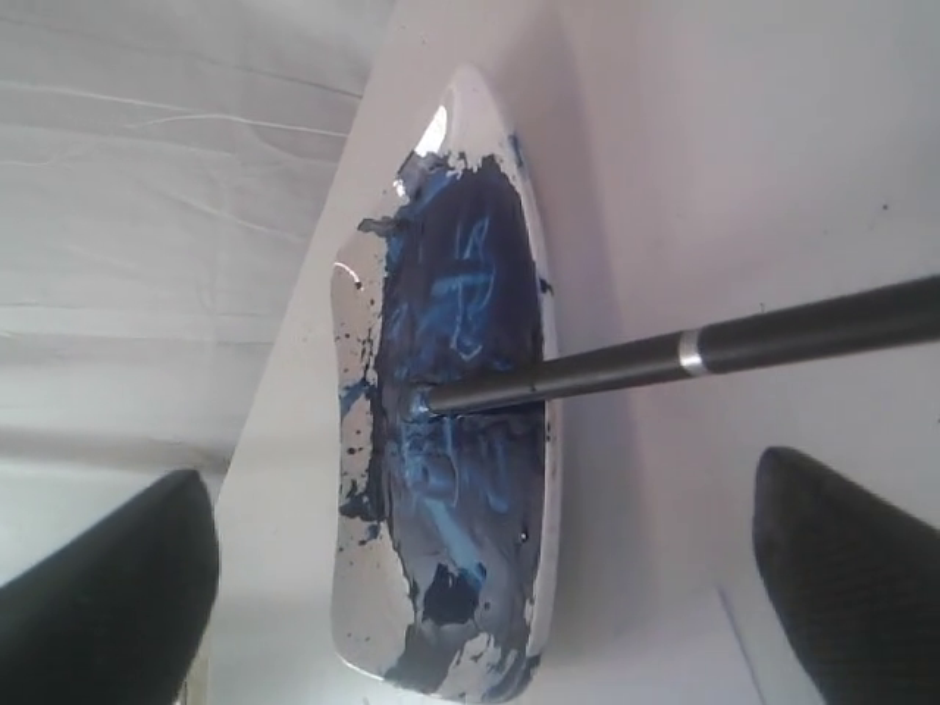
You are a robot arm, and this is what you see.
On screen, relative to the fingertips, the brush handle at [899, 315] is higher.
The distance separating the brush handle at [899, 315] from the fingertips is 2.7 inches.
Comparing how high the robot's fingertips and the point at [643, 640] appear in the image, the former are higher.
